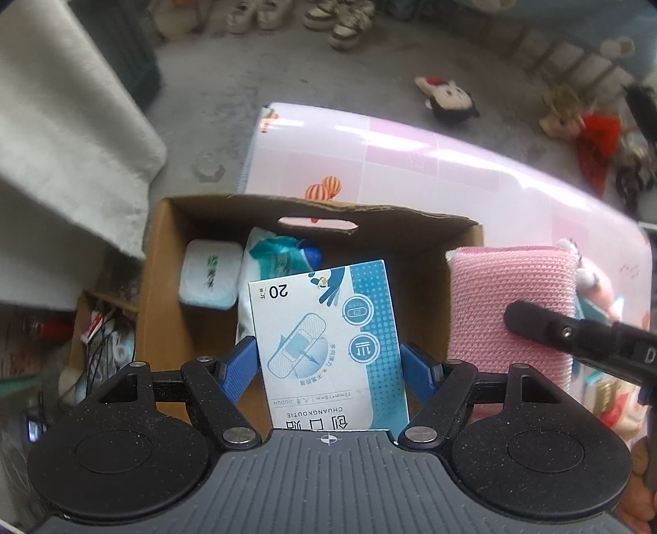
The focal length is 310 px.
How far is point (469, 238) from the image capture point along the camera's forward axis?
0.243 meters

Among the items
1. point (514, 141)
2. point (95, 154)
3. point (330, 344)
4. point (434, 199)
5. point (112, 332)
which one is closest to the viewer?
point (330, 344)

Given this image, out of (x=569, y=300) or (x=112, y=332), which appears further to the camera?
(x=112, y=332)

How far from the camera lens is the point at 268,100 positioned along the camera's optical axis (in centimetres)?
81.4

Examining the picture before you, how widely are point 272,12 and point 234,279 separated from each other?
1098 mm

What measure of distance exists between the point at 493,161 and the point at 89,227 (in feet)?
2.244

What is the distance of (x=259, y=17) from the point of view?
2.678ft

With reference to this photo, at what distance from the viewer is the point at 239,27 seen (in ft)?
2.728

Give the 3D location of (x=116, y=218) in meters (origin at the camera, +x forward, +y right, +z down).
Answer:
(0.566, -0.482, -0.127)

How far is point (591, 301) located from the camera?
0.869 feet

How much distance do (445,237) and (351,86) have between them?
0.796m

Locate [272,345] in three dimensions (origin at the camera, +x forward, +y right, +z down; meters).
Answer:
(0.133, -0.026, 0.031)

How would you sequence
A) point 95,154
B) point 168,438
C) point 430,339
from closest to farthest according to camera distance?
point 168,438, point 430,339, point 95,154

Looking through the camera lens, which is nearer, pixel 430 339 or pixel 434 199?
pixel 430 339

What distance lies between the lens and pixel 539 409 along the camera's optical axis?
0.063m

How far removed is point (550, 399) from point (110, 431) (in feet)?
0.395

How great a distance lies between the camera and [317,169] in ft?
1.151

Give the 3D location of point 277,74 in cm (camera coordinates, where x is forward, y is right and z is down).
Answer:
(83.3, -17.0, -64.3)

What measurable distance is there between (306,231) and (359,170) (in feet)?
0.357

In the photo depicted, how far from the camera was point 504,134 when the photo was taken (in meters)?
0.863

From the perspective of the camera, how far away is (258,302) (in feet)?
0.444

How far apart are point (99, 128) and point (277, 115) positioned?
0.427m

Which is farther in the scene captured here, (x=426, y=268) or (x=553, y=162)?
(x=553, y=162)
